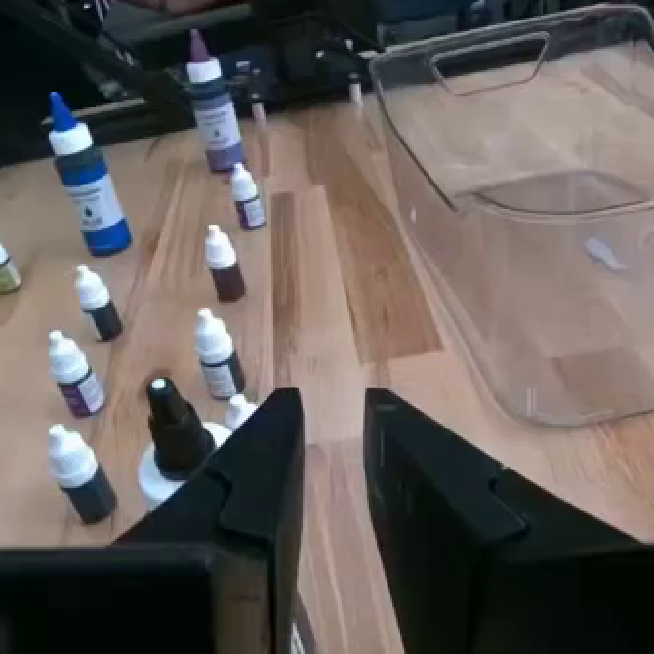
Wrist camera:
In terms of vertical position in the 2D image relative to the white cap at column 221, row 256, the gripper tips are further down.
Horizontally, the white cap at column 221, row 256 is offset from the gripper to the left.
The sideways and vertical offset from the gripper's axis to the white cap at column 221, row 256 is 4.5 cm left and 5.0 cm down.
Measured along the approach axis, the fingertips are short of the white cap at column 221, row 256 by 26.8 cm.
